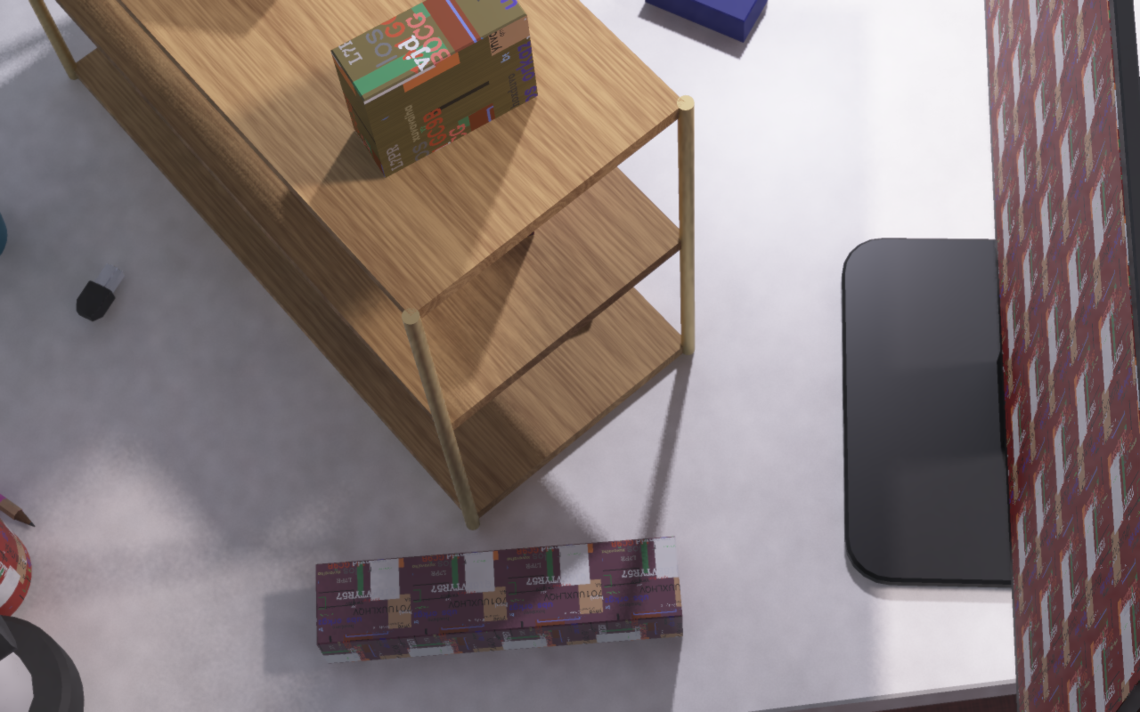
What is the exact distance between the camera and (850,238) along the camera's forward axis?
4.176 feet

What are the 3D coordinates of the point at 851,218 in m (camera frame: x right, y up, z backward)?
(0.175, 0.085, -1.279)

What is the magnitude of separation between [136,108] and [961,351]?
0.545 metres

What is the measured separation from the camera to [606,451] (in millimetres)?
1225

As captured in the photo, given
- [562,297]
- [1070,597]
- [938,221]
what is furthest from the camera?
[938,221]

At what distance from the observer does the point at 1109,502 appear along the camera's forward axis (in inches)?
32.36

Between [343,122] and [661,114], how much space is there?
15.3 centimetres

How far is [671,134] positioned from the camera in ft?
4.297

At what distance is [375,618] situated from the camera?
45.25 inches

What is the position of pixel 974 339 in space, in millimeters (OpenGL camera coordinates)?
(241, 10, -1230)

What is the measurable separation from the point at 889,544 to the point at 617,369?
191 millimetres

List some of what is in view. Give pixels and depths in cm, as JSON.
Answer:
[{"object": "box", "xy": [435, 76], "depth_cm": 92.7}]

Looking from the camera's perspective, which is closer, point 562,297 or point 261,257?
point 562,297

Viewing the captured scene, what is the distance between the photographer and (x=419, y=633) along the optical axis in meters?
1.145

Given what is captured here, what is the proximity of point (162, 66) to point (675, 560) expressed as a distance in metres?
0.404

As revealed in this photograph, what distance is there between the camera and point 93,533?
1.222 meters

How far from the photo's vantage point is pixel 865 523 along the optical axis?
1.187 meters
